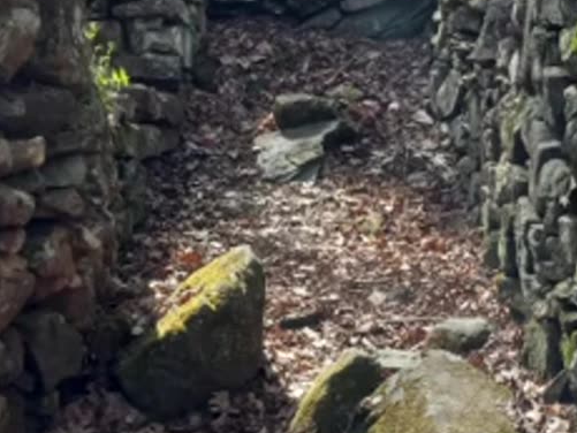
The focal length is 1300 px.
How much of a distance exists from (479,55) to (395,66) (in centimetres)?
249

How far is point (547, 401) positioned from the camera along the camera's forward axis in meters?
6.51

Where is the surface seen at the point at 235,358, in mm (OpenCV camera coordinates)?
(-276, 745, 6831)

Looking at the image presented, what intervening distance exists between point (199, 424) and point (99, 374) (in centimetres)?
63

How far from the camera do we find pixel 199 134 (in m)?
10.6

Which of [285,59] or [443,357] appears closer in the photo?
[443,357]

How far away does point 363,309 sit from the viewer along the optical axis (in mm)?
7905

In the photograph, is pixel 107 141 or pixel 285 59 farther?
pixel 285 59

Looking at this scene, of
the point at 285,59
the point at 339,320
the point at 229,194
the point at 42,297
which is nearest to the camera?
the point at 42,297

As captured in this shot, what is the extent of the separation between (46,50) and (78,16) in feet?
2.63

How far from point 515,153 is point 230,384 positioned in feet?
7.54

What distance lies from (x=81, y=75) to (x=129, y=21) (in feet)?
11.2

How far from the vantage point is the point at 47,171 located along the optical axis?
22.1ft

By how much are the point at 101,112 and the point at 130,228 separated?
120cm

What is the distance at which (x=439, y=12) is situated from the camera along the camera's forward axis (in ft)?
37.3

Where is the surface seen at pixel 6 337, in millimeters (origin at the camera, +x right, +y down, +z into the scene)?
(-1321, 569, 6145)

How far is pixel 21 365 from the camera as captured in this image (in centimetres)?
626

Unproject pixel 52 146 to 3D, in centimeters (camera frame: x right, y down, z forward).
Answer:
(-121, -36, 670)

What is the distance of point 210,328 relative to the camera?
676cm

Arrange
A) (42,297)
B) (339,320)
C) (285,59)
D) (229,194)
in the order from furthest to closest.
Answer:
(285,59), (229,194), (339,320), (42,297)

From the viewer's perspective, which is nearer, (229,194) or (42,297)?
(42,297)

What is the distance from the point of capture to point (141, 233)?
9.01m

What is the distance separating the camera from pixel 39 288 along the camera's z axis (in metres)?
6.44
